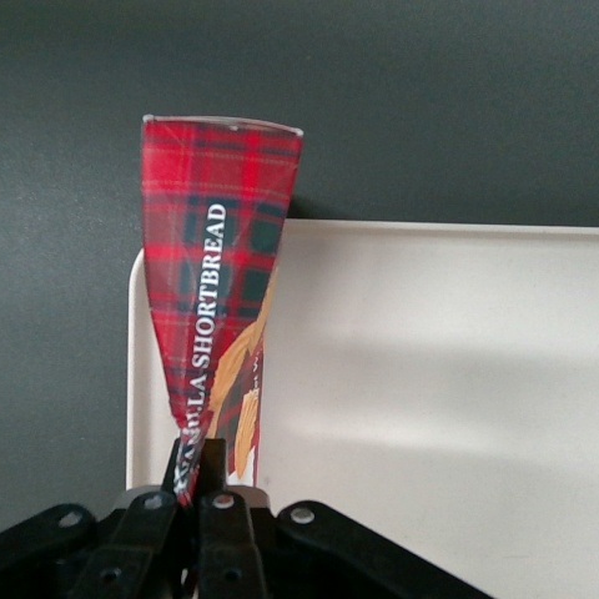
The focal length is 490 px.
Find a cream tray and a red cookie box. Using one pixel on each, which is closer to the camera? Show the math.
Cream tray: at (428, 376), depth ≈ 23.5 cm
Red cookie box: at (217, 287), depth ≈ 12.7 cm
Compare the depths: 12.7 < 23.5
Closer to the camera: red cookie box
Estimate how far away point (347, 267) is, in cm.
23.5
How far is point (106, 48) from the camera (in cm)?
23.6
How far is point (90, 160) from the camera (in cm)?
23.9
